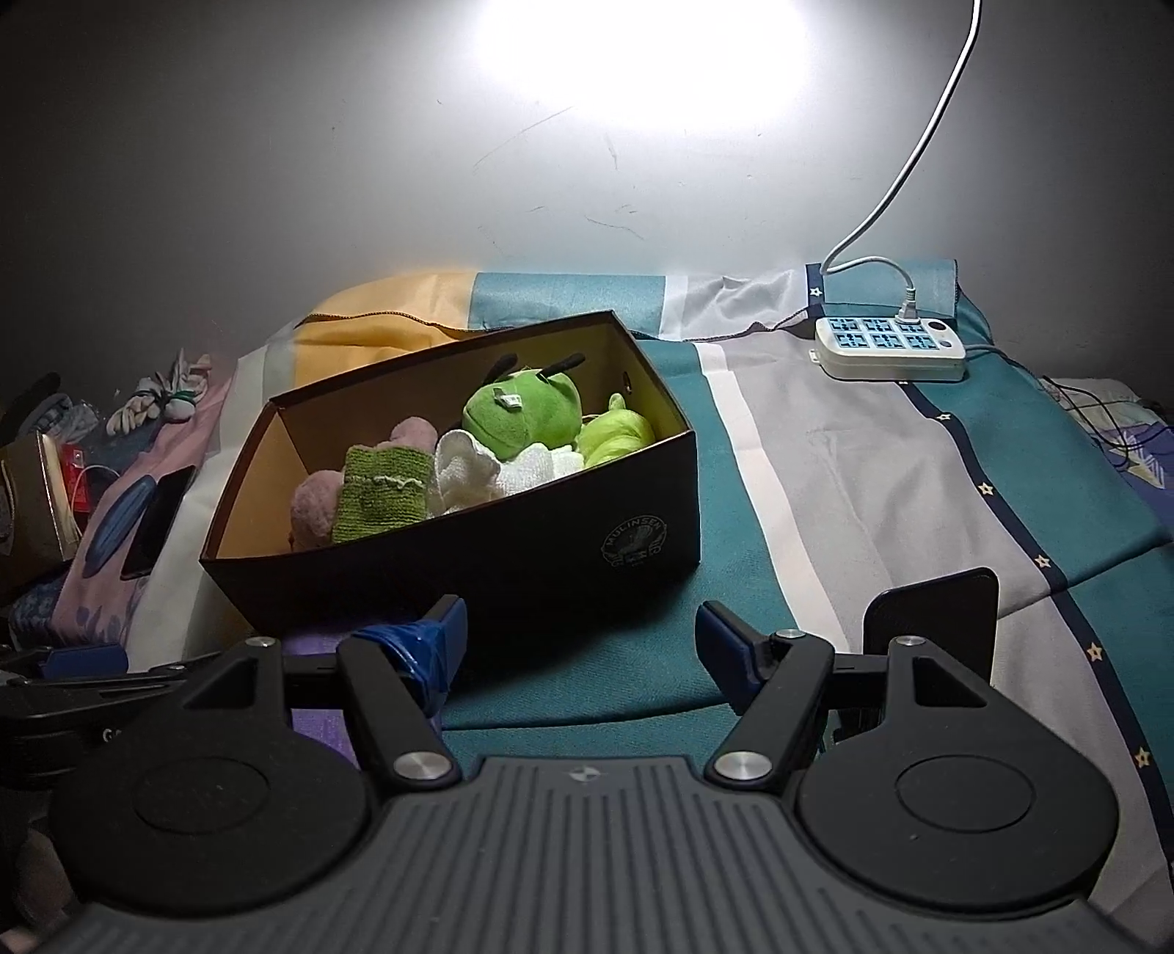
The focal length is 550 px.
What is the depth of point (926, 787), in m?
0.046
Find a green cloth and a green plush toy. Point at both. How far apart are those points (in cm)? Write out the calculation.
Green cloth: pixel (385, 481), depth ≈ 32.6 cm
Green plush toy: pixel (617, 432), depth ≈ 39.4 cm
Offset across the image ≈ 15.1 cm
Depth offset = 39.4 - 32.6 = 6.8 cm
Distance = sqrt(offset across the image^2 + depth offset^2) = sqrt(15.1^2 + 6.8^2) = 16.6 cm
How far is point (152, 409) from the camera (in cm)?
69.2
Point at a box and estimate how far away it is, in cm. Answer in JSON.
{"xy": [593, 541], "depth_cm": 32.4}
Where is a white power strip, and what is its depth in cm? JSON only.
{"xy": [853, 349], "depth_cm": 50.3}
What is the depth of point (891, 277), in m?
0.567
